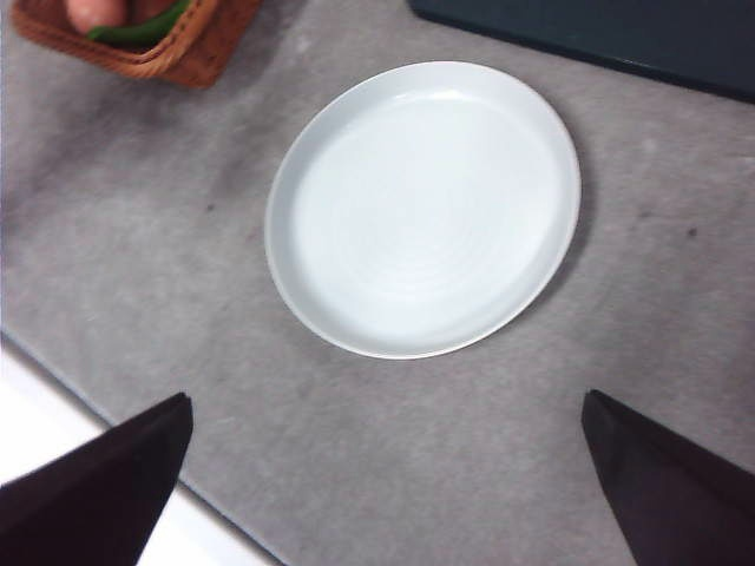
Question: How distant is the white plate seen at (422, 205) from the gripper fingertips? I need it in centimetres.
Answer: Roughly 21.5cm

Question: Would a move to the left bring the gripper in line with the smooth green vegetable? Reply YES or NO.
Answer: YES

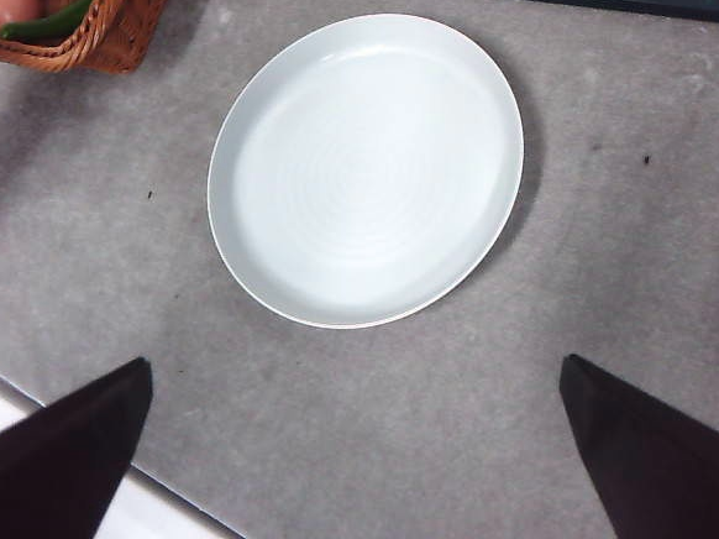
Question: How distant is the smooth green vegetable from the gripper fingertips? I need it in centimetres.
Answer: Roughly 37.9cm

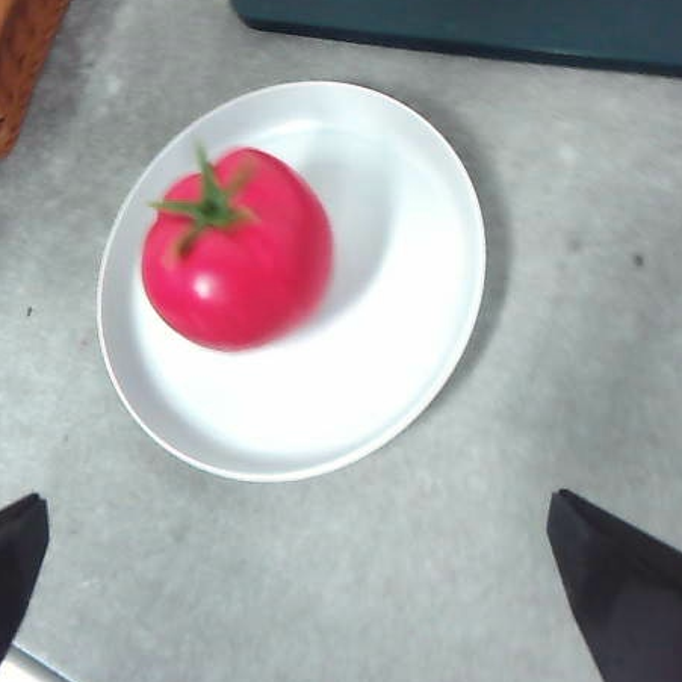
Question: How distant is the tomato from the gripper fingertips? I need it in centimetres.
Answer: Roughly 14.6cm

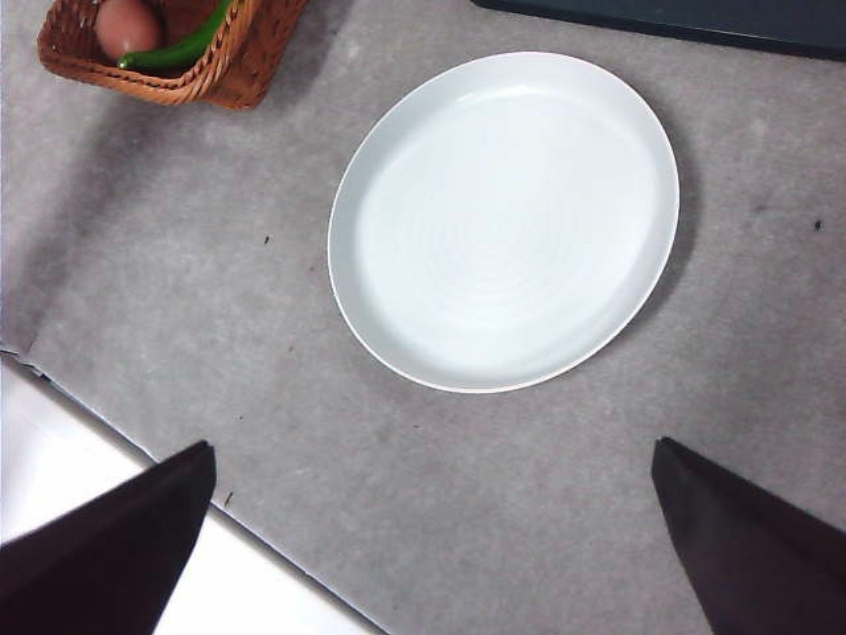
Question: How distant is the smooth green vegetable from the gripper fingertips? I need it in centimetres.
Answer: Roughly 37.6cm

